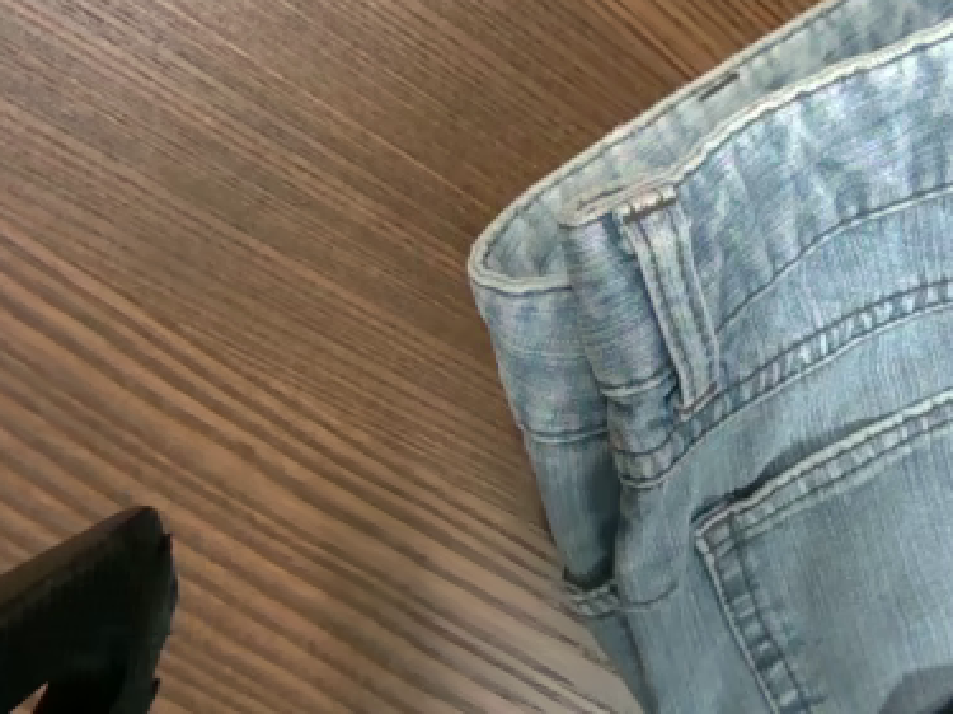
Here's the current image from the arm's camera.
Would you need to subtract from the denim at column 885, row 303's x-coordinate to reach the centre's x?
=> Yes
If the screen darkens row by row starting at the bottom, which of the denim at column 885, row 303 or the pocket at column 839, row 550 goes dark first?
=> The pocket
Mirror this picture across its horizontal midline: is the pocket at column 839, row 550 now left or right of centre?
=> Right
